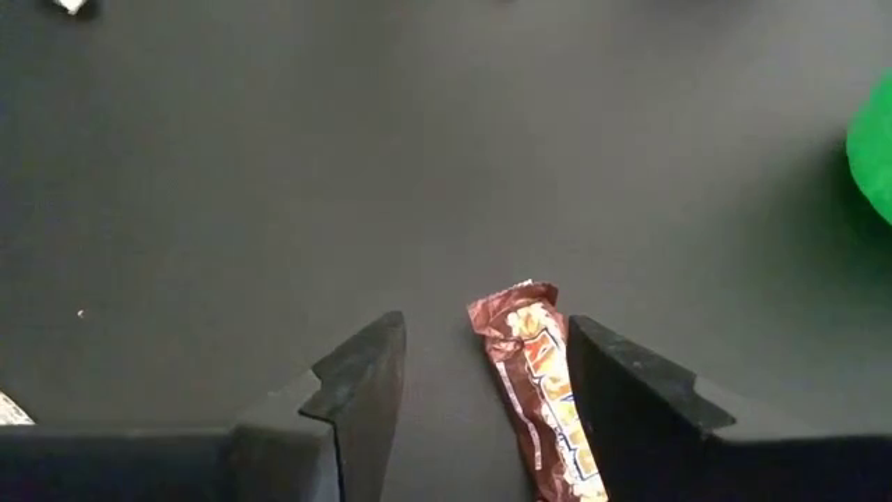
For the fingers to line up with the pink-red bar seen at 548,391, the hand should shift 2.7 cm right.
Counting only the direction the gripper points, the pink-red bar seen at 548,391 is ahead of the jaw tips by 4.9 cm.
In the wrist view, the vertical jog that puts the tool tip in line with the pink-red bar seen at 548,391 is 5.5 cm down.
